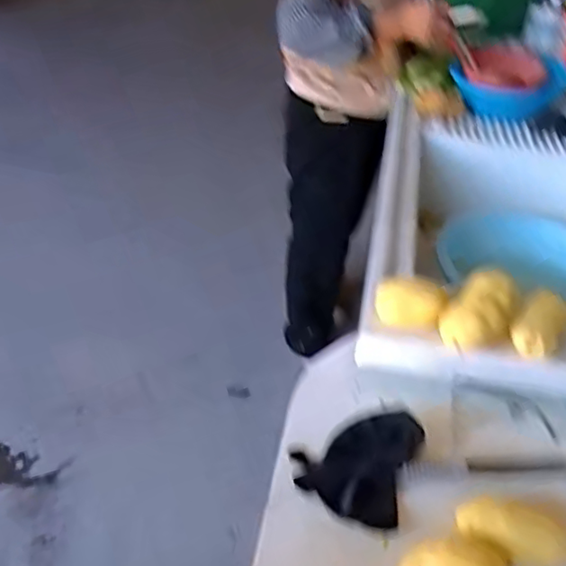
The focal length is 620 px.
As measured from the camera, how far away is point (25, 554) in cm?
150.7

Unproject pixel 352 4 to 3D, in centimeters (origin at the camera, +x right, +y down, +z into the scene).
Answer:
(14.0, -55.8, 124.6)

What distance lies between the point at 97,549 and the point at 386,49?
1.367m

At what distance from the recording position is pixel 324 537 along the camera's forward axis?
0.662m

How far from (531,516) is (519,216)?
33.85 inches

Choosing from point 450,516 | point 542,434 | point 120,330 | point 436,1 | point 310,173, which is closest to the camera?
point 450,516

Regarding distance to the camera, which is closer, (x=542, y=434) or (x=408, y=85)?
(x=542, y=434)

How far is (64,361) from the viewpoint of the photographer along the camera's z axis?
6.249ft

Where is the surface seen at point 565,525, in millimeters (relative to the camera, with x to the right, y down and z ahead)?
(308, 265, 669)

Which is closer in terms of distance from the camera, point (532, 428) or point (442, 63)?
point (532, 428)

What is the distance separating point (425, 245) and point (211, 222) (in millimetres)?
780

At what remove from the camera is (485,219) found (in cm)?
140.2

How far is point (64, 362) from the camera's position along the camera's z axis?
1904mm

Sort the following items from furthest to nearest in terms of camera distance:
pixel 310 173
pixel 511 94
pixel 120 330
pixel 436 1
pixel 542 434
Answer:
1. pixel 120 330
2. pixel 310 173
3. pixel 511 94
4. pixel 436 1
5. pixel 542 434

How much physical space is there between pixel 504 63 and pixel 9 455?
5.250 ft

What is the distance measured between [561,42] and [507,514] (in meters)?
1.279

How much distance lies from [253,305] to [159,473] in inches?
22.55

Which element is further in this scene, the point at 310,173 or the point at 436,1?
the point at 310,173

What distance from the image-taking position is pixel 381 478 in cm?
69.0

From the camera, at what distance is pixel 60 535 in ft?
5.072

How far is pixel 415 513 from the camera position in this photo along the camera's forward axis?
666 mm

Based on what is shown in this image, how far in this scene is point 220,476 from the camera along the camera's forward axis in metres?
1.767

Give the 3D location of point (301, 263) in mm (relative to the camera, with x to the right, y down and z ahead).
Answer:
(59, -60, 1901)
